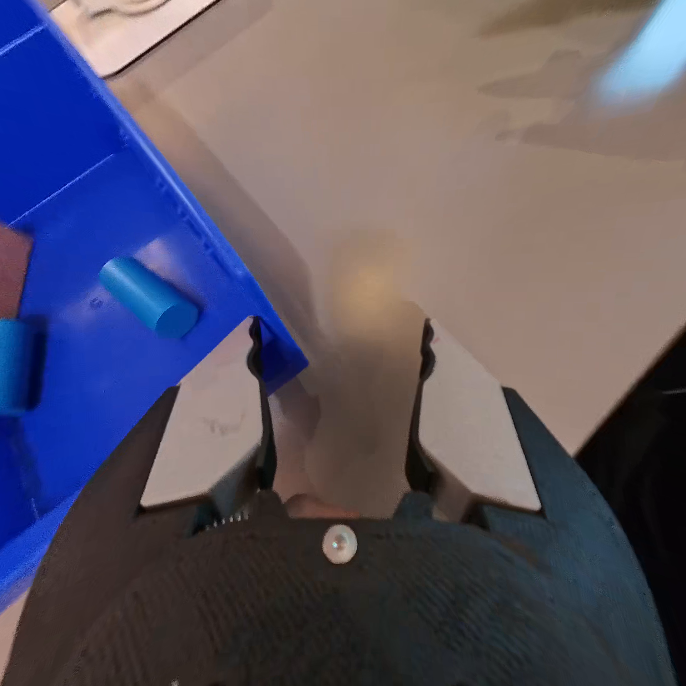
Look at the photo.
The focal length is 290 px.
The real-world distance between the spot at pixel (282, 427) and the spot at pixel (632, 110) is approximately 33.3 cm.
In the real scene, the spot at pixel (34, 93) and the spot at pixel (234, 268) are separated by 24.0 cm, point to point.
The spot at pixel (568, 337) appears at a camera distance of 17.2 cm.
From the viewpoint of this photo, the spot at pixel (490, 472) is 6.5 cm away.
The spot at pixel (282, 427) appears at a camera distance of 17.9 cm.
Relative to the camera, the spot at pixel (377, 391) sits at a depth of 17.8 cm.
